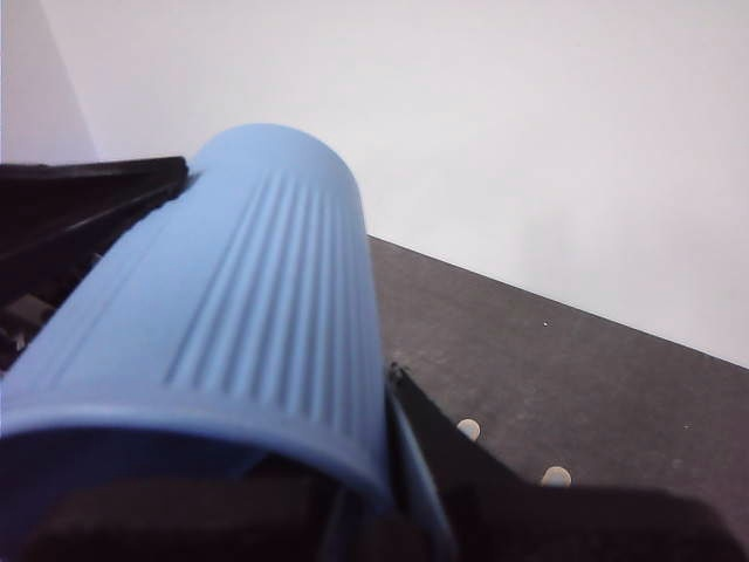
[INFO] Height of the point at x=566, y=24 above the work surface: 37 centimetres
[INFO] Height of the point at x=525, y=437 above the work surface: 0 centimetres
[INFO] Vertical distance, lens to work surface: 51 centimetres
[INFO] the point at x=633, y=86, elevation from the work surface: 31 centimetres
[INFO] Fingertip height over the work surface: 41 centimetres
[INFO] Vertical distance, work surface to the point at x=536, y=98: 28 centimetres
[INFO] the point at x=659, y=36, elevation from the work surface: 36 centimetres
